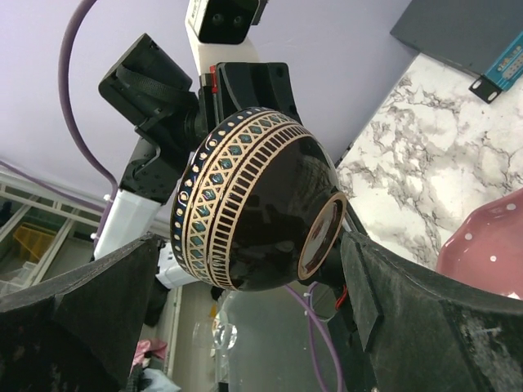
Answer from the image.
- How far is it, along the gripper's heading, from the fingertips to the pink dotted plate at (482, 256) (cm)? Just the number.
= 7.1
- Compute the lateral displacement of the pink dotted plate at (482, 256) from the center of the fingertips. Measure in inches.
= right 8.5
